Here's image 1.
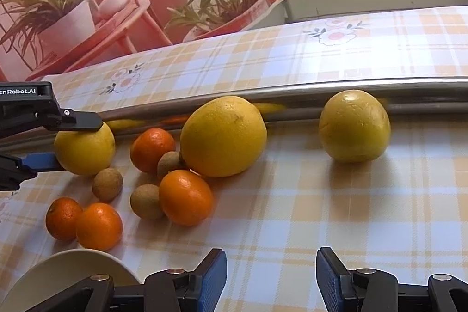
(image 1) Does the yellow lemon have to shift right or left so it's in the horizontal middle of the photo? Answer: right
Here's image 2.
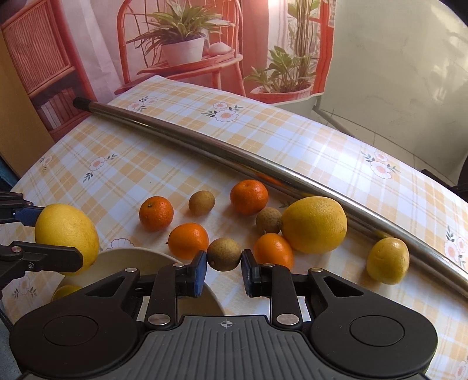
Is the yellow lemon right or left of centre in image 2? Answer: left
